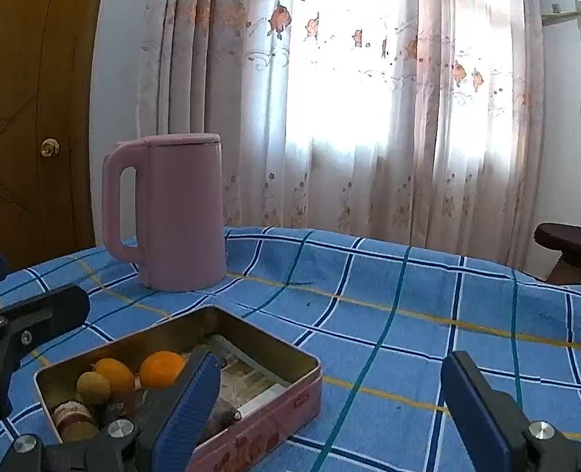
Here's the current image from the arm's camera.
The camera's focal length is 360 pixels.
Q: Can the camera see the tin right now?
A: Yes
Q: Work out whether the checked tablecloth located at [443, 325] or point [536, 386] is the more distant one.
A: The checked tablecloth located at [443, 325]
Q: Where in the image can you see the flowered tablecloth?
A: I can't tell, because I don't see any flowered tablecloth.
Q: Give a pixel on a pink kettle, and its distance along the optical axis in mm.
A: [174, 213], 473 mm
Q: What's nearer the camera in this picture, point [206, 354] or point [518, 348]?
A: Point [206, 354]
